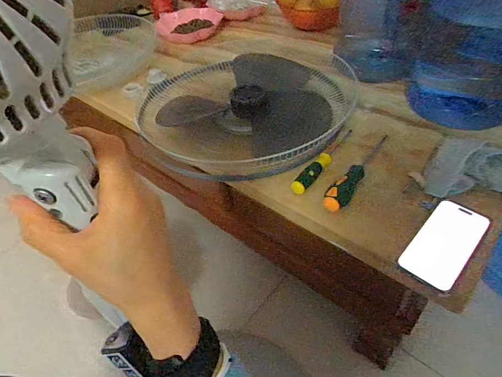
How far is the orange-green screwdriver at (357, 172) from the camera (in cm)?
57.7
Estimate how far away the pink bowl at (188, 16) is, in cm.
108.5
